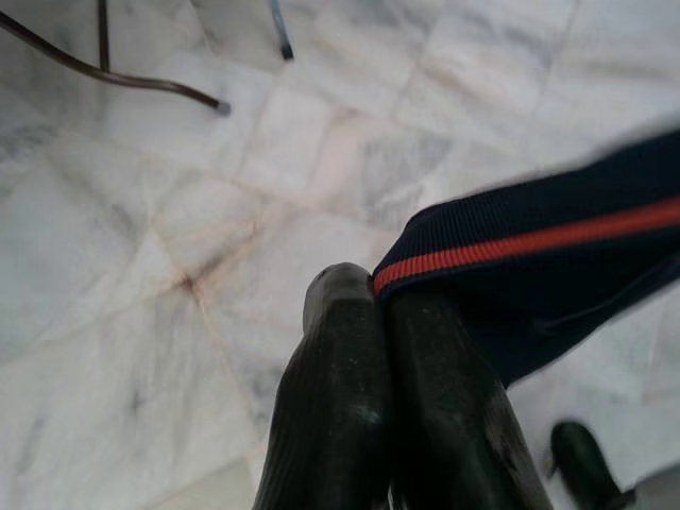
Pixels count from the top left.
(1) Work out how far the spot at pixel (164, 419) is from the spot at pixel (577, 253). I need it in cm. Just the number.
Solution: 69.9
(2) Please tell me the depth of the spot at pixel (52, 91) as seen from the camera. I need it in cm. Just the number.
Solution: 86.7
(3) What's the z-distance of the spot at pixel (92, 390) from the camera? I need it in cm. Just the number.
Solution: 66.1
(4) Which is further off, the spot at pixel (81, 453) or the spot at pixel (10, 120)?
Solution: spot at pixel (10, 120)
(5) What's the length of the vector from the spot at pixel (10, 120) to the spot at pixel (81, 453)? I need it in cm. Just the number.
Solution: 66.2
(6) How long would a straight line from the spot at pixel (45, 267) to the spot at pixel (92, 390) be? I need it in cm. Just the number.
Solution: 25.3
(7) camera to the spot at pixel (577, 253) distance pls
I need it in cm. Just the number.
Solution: 7.8
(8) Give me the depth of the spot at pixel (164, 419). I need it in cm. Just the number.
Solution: 64.7
